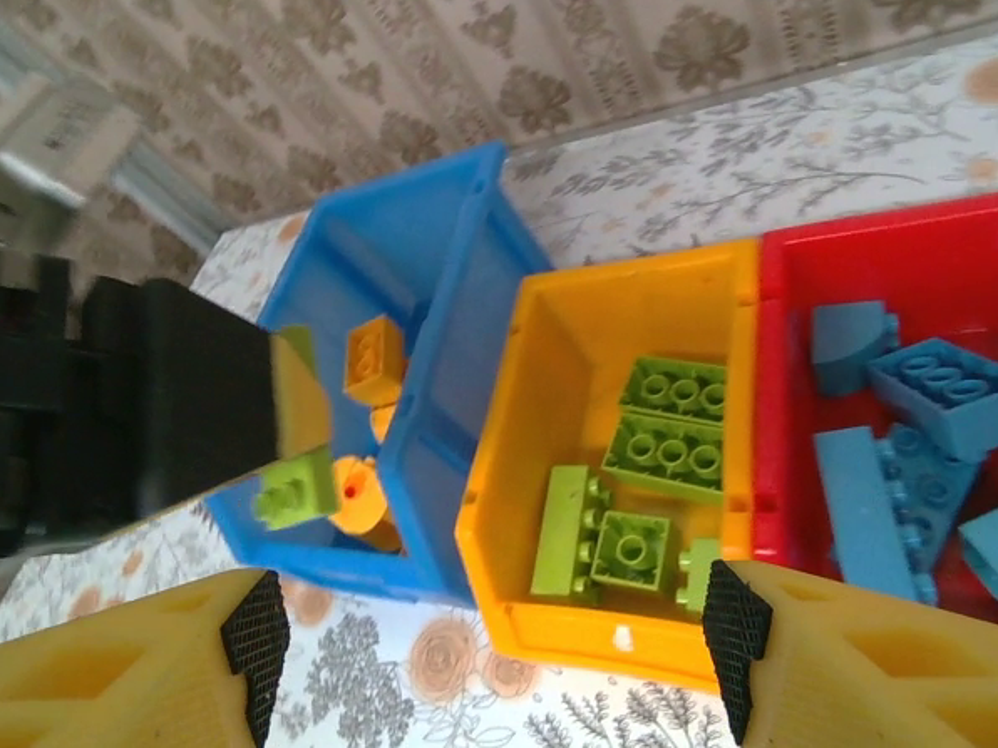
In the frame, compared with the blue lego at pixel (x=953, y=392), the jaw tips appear lower.
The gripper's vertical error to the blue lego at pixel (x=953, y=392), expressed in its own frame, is 2 in down.
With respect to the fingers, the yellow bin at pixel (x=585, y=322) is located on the right.
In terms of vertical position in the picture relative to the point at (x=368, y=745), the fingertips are further up.
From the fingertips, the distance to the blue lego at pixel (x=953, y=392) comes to 9 in.
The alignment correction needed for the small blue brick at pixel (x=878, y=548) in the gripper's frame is 5 in right and 3 in down.
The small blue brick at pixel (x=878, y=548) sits 7 in from the gripper's fingertips.
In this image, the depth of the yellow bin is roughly 14 in.
